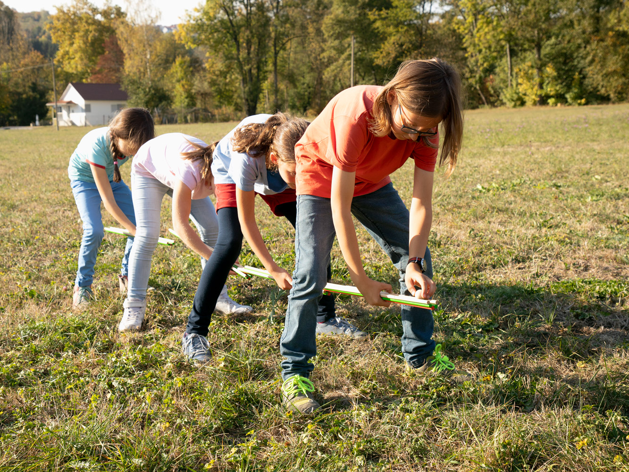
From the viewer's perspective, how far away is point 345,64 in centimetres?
3966

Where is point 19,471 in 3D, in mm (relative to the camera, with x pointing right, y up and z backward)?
(-1168, -934, -1959)

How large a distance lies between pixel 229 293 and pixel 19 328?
139cm

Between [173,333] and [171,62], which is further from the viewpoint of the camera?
[171,62]

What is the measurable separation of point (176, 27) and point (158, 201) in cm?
4393

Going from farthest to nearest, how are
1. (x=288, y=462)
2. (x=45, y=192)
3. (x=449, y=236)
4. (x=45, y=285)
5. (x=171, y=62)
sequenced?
1. (x=171, y=62)
2. (x=45, y=192)
3. (x=449, y=236)
4. (x=45, y=285)
5. (x=288, y=462)

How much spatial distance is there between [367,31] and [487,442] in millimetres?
44228

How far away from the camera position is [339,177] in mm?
2150

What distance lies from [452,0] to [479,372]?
47.4 meters

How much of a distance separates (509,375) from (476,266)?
64.1 inches

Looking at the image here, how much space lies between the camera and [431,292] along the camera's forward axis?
231cm

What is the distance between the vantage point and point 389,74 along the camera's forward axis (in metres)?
2.43

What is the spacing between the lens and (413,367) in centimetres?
270

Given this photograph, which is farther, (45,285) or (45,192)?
(45,192)

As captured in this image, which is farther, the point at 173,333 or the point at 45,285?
the point at 45,285

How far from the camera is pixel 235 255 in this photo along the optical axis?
2.92 meters

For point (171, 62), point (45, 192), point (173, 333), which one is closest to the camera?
point (173, 333)

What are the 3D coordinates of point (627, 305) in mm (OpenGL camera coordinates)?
(2092, -463, -3355)

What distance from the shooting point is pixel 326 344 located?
304 centimetres

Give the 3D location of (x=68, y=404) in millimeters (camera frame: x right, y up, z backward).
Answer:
(-1203, -823, -2421)

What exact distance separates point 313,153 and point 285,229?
3083 millimetres

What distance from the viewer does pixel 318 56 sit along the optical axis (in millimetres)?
42352

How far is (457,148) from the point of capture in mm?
2252
